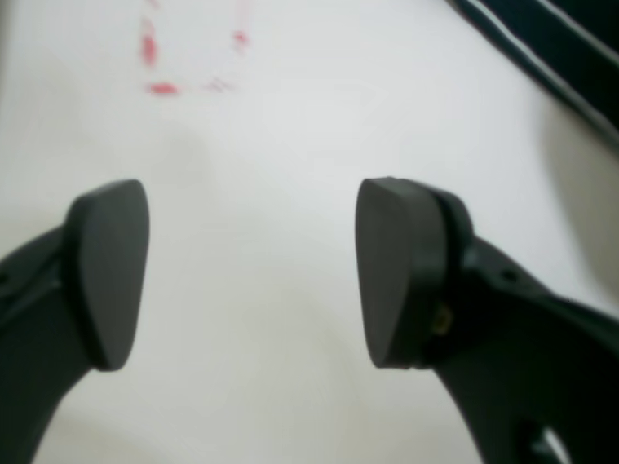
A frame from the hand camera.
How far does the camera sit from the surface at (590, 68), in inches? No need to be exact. 10 in.
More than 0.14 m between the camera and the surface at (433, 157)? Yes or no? Yes.
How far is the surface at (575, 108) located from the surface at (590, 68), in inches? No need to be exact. 1 in.
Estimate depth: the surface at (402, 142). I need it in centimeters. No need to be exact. 28 cm.
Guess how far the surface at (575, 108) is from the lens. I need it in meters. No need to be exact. 0.26 m.
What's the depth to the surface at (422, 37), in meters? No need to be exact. 0.29 m.
